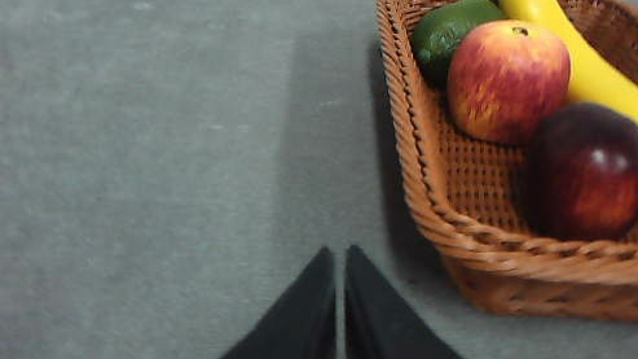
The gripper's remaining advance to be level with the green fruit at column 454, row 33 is 27.6 centimetres.
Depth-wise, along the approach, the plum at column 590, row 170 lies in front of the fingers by 13.5 centimetres.
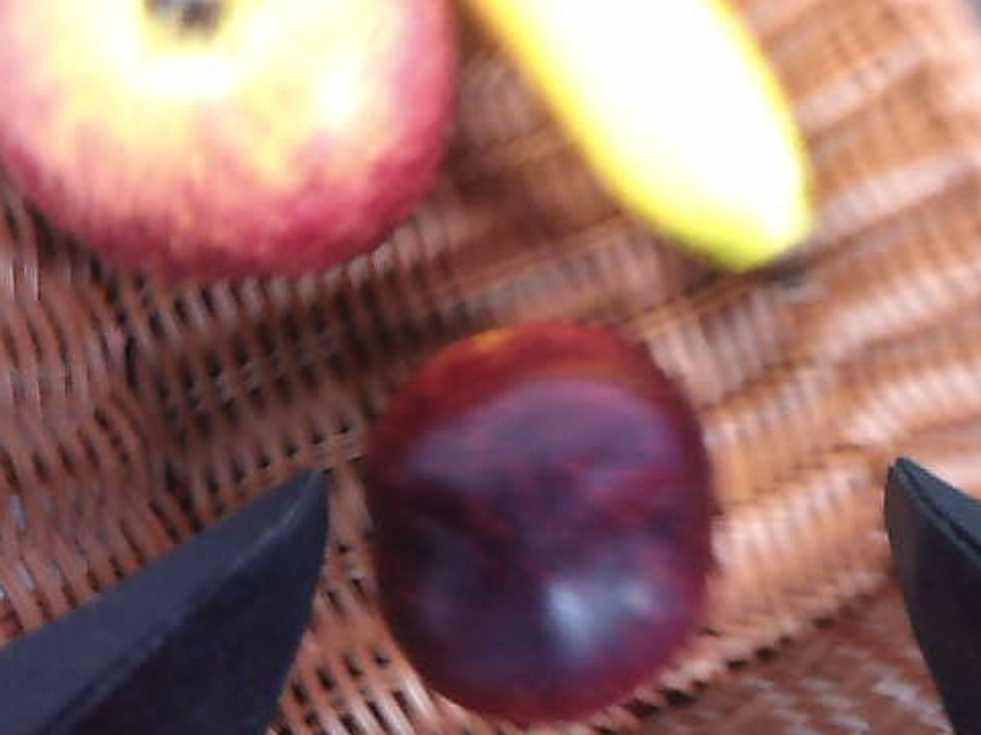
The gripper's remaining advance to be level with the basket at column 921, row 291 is 5.5 centimetres.
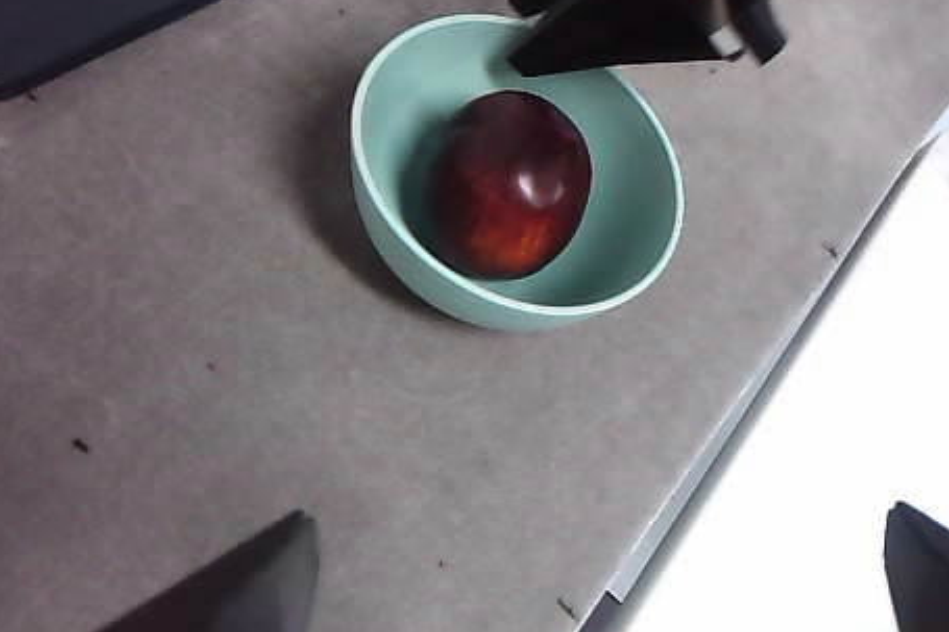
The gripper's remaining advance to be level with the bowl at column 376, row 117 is 23.1 centimetres.
